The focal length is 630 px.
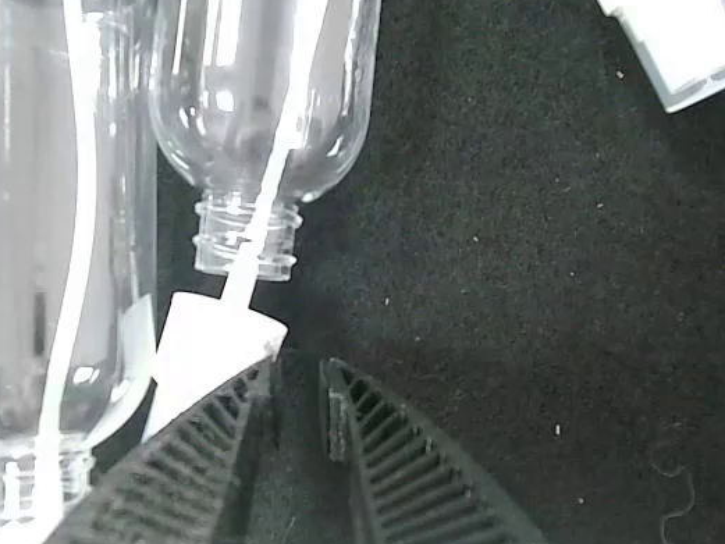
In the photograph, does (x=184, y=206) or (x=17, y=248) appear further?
(x=184, y=206)

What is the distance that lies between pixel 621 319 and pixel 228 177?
0.087m

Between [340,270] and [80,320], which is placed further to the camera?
[340,270]

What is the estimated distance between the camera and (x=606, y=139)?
140 mm

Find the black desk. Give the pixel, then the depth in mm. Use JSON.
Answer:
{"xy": [530, 238], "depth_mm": 138}

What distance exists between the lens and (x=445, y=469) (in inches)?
3.90

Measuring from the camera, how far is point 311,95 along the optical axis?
0.114 m

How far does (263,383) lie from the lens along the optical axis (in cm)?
12.1

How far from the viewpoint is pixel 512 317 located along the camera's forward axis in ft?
0.446

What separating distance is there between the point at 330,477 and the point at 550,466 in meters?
0.046

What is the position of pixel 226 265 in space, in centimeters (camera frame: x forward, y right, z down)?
(12.0, -2.6, -0.1)

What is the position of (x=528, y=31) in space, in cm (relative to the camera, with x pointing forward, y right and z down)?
(14.2, 3.6, -5.3)

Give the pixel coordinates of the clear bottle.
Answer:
(272, 60)

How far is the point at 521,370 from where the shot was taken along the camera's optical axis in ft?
0.443

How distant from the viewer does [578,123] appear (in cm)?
14.0

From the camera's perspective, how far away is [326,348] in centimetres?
13.5

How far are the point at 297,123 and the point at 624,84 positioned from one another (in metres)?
0.075

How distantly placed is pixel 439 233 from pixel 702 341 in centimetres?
6.0
